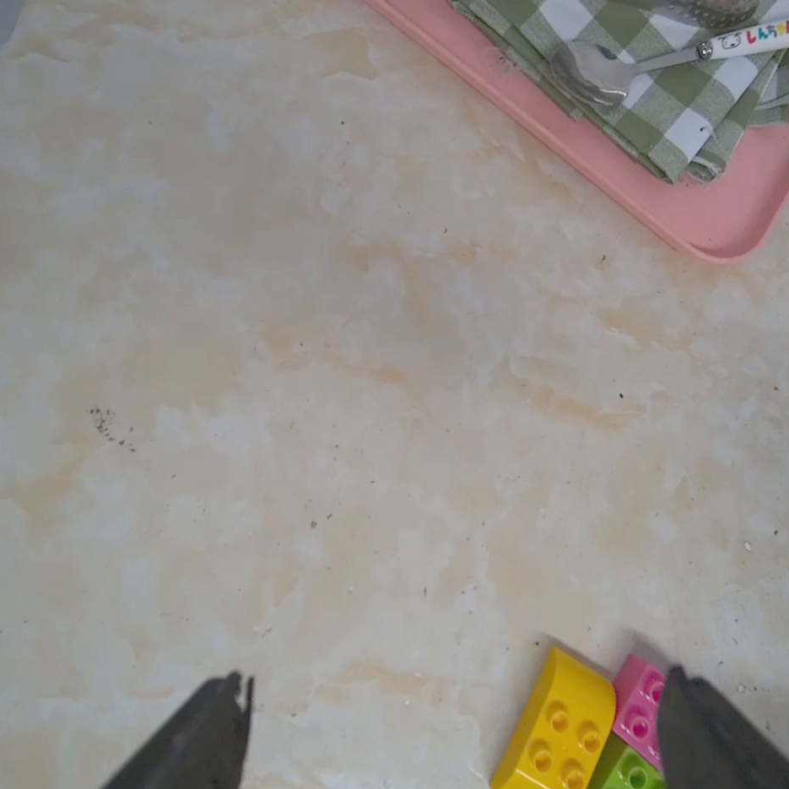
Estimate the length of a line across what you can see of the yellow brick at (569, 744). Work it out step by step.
Physical size ≈ 3.5 cm
Edges: (520, 722), (597, 757)
Apparent size = √((597 − 520)² + (757 − 722)²) = 85 px
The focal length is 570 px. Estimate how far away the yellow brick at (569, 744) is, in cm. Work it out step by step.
Depth = focal length × physical size / apparent size = 570 × 3.5 / 85 = 23.5 cm
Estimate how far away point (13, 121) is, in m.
0.270
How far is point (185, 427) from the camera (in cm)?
25.8
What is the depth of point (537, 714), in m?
0.245
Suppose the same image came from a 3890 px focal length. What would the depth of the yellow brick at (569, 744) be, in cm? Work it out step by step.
Depth = focal length × physical size / apparent size = 3890 × 3.5 / 85 = 160.2 cm
